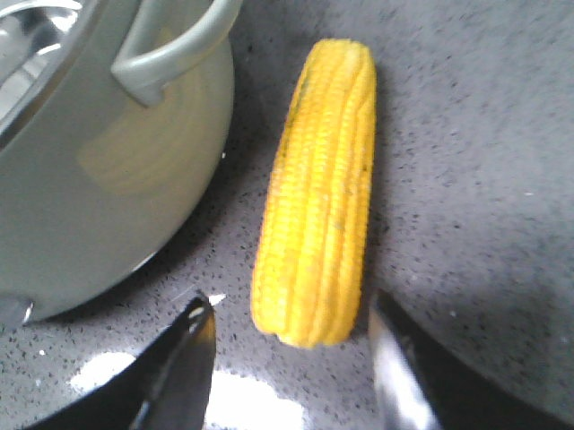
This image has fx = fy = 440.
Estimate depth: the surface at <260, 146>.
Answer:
26.1 cm
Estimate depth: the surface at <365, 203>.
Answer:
20.8 cm
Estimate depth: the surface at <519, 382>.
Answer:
20.2 cm
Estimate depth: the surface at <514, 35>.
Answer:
25.5 cm
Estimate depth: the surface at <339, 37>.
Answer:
27.5 cm
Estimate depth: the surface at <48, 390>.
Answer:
24.0 cm
